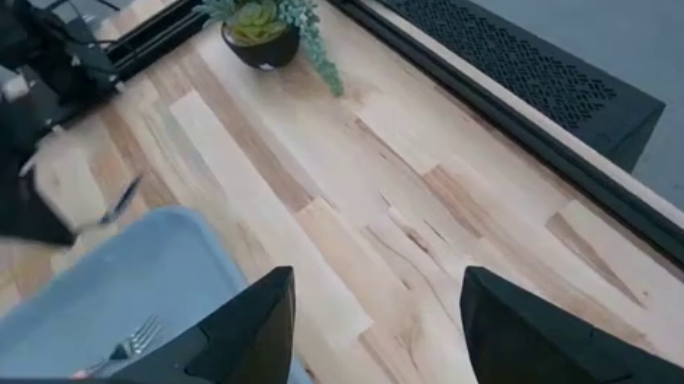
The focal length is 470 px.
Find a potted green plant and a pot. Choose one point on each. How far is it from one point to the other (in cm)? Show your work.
Potted green plant: at (265, 16), depth ~ 57.8 cm
Pot: at (265, 55), depth ~ 60.1 cm
Offset in the image plane ~ 4.1 cm
Depth offset = 60.1 - 57.8 = 2.3 cm
Straight-line distance = sqrt(offset in the image plane**2 + depth offset**2) = sqrt(4.1**2 + 2.3**2) = 4.7 cm
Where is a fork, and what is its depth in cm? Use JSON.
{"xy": [136, 344], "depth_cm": 47.7}
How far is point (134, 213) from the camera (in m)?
0.567
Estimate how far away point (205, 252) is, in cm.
51.0
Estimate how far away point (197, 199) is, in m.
0.556
